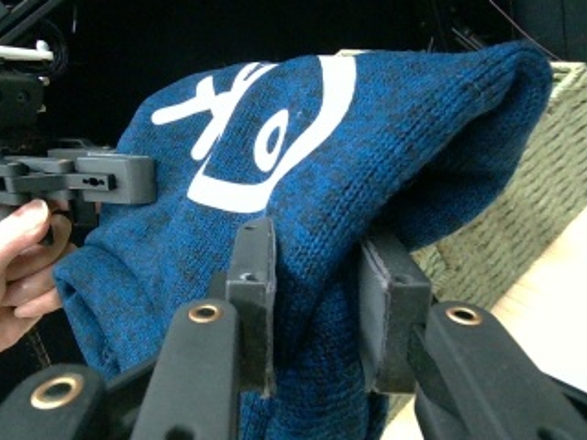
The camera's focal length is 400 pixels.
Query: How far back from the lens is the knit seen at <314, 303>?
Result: approximately 83 millimeters
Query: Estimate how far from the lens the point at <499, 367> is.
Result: approximately 56 millimeters
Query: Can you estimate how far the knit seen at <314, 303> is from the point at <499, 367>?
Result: approximately 36 millimeters
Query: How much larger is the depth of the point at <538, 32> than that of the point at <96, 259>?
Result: approximately 1029 millimeters
